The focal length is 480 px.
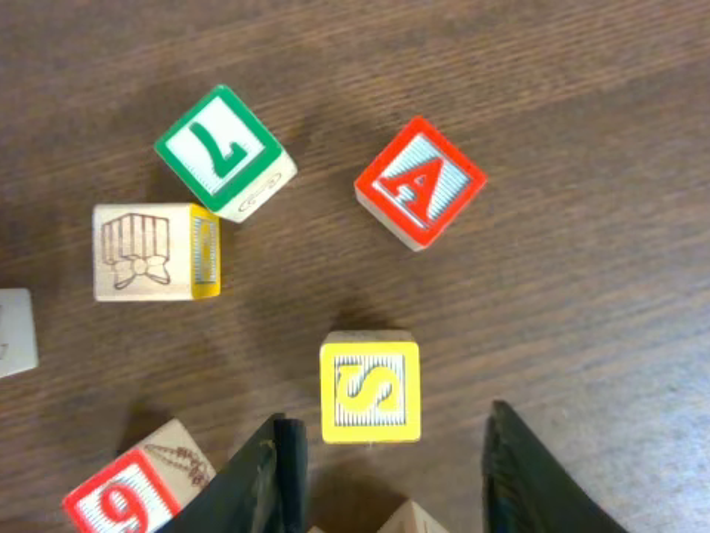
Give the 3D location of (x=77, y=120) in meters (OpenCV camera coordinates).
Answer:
(-0.104, -0.055, 0.185)

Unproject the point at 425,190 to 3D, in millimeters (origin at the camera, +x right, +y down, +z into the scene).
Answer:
(22, -23, 148)

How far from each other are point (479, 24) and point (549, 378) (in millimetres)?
136

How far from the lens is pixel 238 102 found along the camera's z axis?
0.151 meters

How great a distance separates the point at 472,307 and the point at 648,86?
10.7 centimetres

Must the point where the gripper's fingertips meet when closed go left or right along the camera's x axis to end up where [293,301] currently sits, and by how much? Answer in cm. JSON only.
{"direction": "left", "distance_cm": 2.6}

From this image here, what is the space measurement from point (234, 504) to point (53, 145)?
17.5 centimetres

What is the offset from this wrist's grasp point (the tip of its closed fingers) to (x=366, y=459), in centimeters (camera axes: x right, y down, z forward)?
(0.1, 3.8, 8.4)

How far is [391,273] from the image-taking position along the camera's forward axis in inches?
7.07

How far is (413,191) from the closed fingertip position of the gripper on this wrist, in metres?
0.079

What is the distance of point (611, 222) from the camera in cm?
17.6

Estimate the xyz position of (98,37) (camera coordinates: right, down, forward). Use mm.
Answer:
(-97, -86, 185)

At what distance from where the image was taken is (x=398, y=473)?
17.9cm

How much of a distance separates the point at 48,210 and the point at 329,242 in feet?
0.350

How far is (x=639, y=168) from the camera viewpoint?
17.6 cm

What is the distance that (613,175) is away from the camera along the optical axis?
0.579ft

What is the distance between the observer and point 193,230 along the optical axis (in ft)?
0.505

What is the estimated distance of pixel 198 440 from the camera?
7.14 inches

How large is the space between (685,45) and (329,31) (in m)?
0.136

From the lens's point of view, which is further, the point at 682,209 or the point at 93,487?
the point at 682,209

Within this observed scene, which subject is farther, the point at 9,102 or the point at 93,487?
the point at 9,102

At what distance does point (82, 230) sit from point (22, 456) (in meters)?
0.088

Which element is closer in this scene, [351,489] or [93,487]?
[93,487]

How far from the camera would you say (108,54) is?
18.4 cm

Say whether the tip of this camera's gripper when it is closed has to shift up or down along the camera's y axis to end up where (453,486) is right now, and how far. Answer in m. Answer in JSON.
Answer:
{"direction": "down", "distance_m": 0.049}
